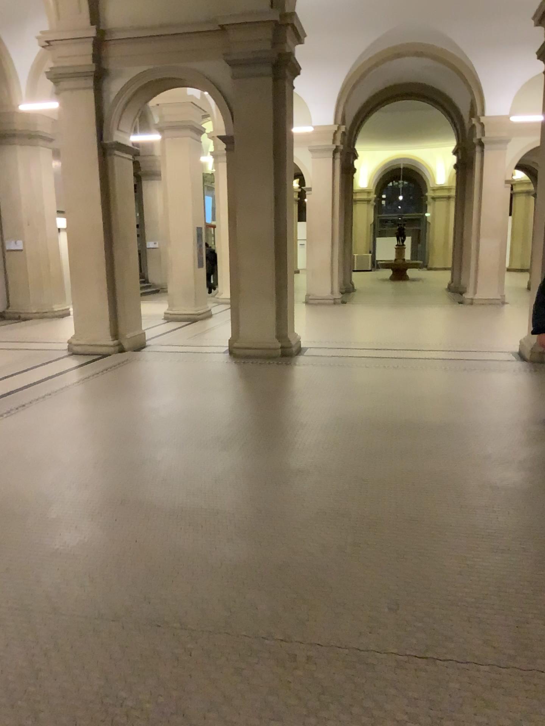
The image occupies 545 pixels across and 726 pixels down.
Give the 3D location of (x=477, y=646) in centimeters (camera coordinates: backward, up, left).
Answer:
(-249, -120, -85)

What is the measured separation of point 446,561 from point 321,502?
3.16 feet

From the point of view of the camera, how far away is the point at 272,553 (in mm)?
3264

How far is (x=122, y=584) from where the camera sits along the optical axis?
2971mm

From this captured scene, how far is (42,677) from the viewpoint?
2.33 m

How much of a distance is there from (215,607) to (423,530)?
1.34 metres

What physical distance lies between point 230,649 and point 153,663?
31 centimetres

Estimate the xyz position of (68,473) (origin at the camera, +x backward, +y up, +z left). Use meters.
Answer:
(-4.41, -0.87, 1.48)

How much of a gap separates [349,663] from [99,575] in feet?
4.43

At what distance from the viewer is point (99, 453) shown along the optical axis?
4793 millimetres

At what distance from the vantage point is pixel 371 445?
16.1ft

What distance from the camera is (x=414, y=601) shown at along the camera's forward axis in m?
2.80

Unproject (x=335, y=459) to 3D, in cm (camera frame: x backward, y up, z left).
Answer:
(-462, -80, -49)

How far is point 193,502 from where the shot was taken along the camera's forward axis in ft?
12.8

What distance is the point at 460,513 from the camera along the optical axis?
3.69 metres

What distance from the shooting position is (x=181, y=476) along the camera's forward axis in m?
4.34
